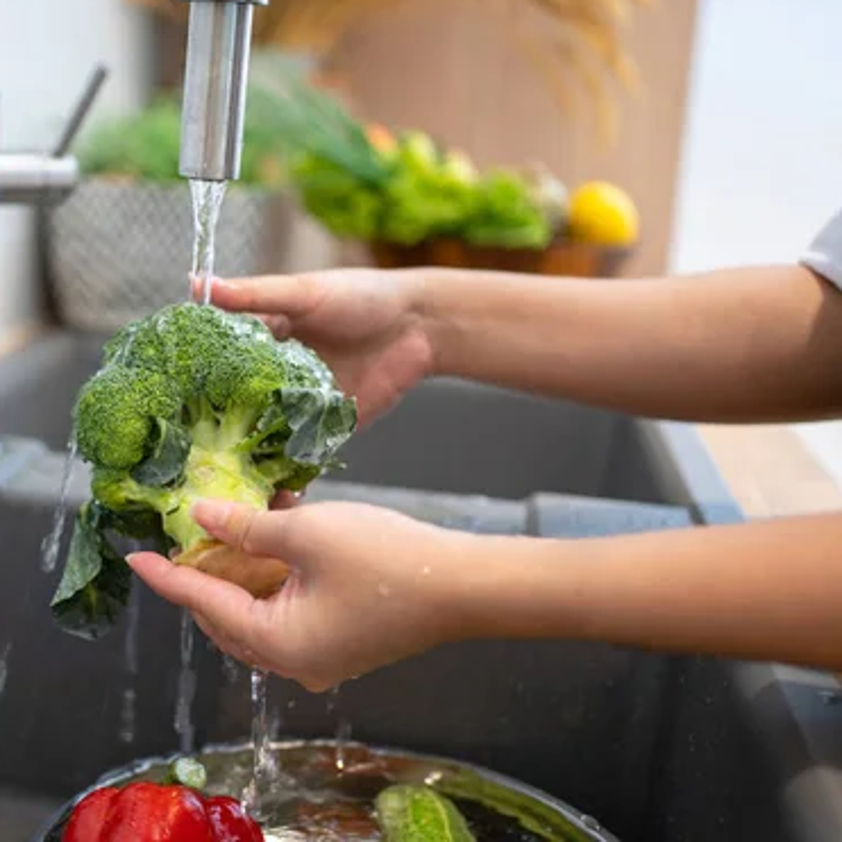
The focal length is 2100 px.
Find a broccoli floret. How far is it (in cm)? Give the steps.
Location: (189, 441)
Edge pixels: (53, 609), (284, 341)
Size in pixels = sqrt((284 - 53)^2 + (609 - 341)^2) = 354 px
Physical size: about 17.2 cm
Distance from the camera = focal length * physical size / size in pixels = 2100 * 17.2 / 354 = 102.0 cm
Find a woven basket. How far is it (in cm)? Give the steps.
Location: (148, 248)
Edge pixels: (48, 268), (284, 221)
Size in pixels = sqrt((284 - 48)^2 + (268 - 221)^2) = 241 px
Physical size: about 18.3 cm
Distance from the camera = focal length * physical size / size in pixels = 2100 * 18.3 / 241 = 159.5 cm
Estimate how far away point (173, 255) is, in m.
1.58
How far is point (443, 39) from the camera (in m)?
2.07
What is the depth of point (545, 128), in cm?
207.4
